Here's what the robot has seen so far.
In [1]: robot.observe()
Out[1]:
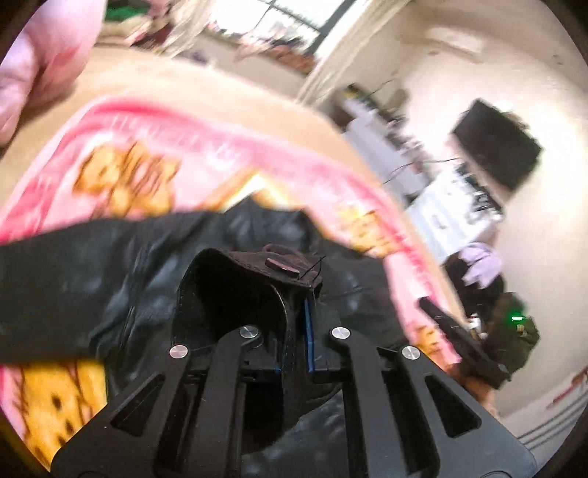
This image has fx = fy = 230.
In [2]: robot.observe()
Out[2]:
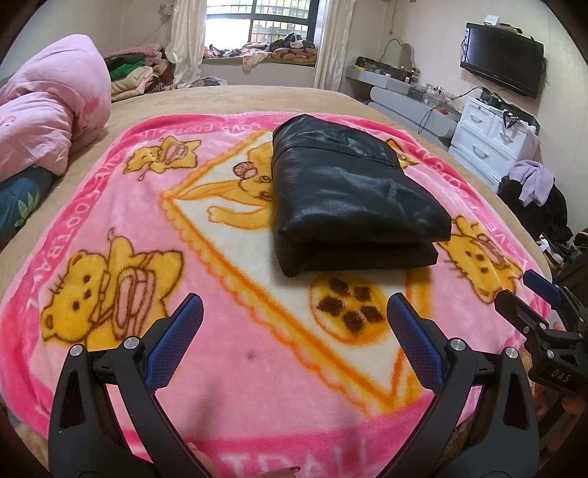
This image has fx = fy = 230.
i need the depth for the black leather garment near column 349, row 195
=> 22.7 cm
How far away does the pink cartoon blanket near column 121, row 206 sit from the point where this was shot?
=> 30.1 cm
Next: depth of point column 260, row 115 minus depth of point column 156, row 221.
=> 41.1 cm
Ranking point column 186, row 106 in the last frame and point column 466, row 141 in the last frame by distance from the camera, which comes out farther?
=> point column 466, row 141 in the last frame
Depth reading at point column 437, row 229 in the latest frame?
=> 21.8 cm
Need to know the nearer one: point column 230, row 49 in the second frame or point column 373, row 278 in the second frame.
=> point column 373, row 278 in the second frame
